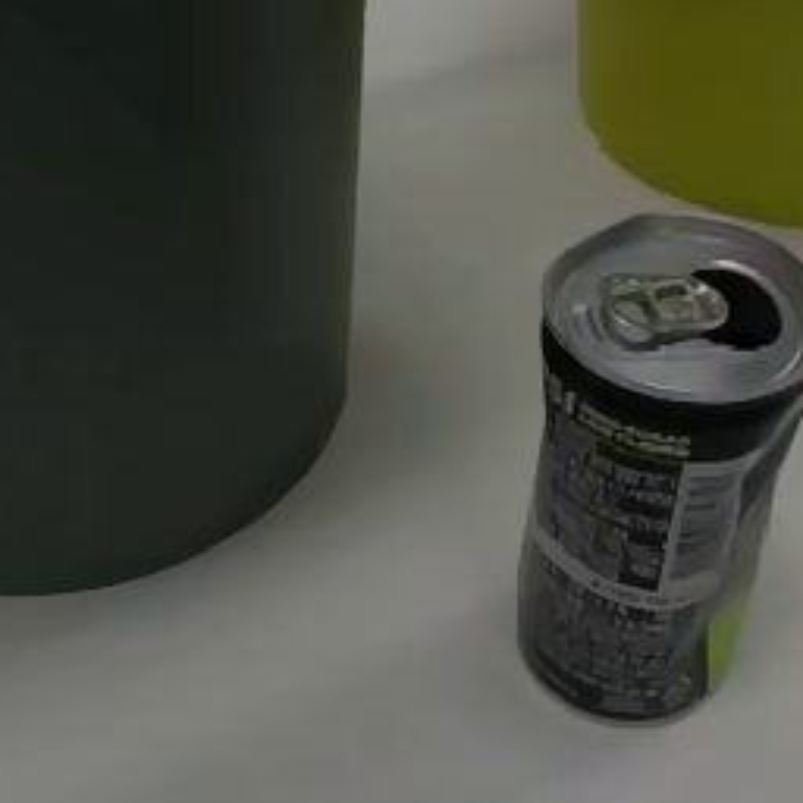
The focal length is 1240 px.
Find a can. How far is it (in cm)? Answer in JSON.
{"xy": [672, 384], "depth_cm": 21.2}
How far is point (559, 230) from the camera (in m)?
0.409
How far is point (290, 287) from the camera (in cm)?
28.0
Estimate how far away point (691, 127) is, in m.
0.398
